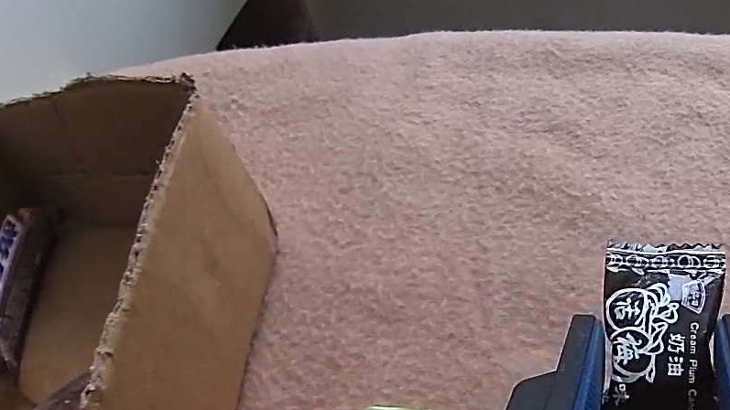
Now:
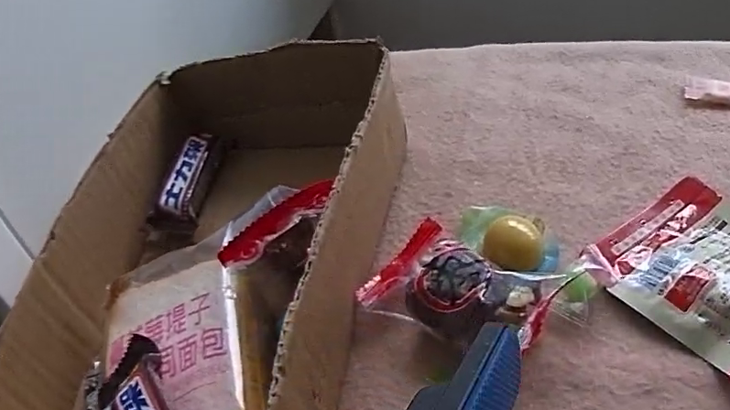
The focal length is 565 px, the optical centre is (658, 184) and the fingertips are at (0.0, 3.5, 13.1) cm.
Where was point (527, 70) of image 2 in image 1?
[488, 86]
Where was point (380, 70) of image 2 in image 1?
[176, 132]
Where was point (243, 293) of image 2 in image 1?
out of view
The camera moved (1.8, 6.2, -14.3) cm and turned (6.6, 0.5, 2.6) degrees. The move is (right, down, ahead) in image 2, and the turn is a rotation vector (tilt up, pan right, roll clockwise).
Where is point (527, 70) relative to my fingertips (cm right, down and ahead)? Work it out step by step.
In image 1: (488, 86)
Lens distortion: small
Without the rotation = (488, 86) rotated by (-6.6, -0.5, -2.6) degrees = (482, 160)
Disparity in y = 160 − 70 = 90 px
Pixels from centre = 160 − 184 = -24 px
Depth = (focal length × move down − pixels from centre × move ahead) ÷ disparity = (565 × 6.2 − (-24) × (-14.3)) ÷ 90 = (3503 − 343.2) ÷ 90 = 3159.8 ÷ 90 = 35.1 cm
Right of the camera ≈ -8.5 cm
Down from the camera ≈ -7.4 cm
Offset = (right, down, depth) − fingertips = (-8.5, -7.4, 35.1) − (0.0, 3.5, 13.1) = (-8.5, -10.9, 22.0) cm
Between the fingers? no
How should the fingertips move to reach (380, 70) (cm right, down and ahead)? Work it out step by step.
In image 1: (176, 132)
Lens distortion: too large to triangulate
Depth by eye ≈ 22.9 cm
Right of the camera ≈ -12.6 cm
Down from the camera ≈ -5.2 cm
Offset = (right, down, depth) − fingertips = (-12.6, -5.2, 22.9) − (0.0, 3.5, 13.1) = (-12.6, -8.7, 9.8) cm
Between the fingers? no
